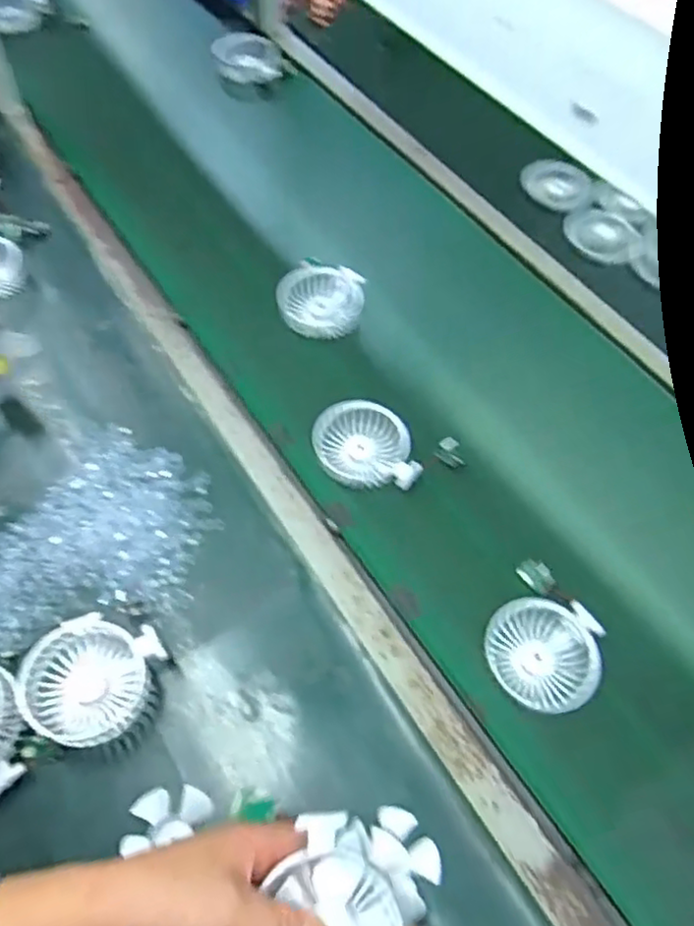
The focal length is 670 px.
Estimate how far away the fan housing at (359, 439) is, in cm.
67.3
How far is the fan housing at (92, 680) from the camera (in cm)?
53.3
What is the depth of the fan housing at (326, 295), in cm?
77.5
